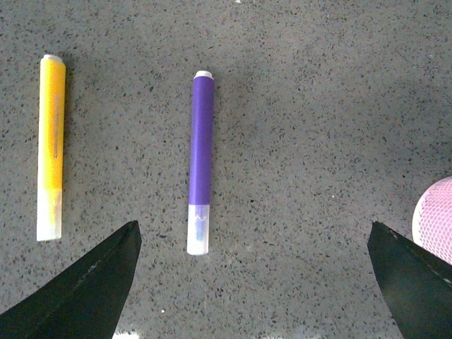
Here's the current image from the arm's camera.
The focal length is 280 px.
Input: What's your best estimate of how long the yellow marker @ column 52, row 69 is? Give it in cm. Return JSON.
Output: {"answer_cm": 12.9}
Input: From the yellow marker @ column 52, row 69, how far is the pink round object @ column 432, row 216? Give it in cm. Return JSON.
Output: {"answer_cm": 29.0}
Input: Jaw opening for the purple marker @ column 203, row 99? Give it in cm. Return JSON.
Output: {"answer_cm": 1.5}
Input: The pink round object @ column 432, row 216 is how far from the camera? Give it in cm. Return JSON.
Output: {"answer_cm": 20.0}
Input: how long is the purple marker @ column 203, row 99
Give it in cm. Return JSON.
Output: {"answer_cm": 13.3}
